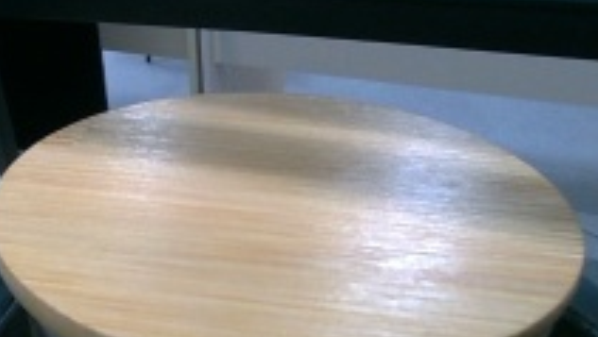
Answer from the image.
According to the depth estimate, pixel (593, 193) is 1.79m from the camera.
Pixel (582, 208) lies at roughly 1.72m from the camera.
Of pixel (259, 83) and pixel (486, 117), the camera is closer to pixel (259, 83).
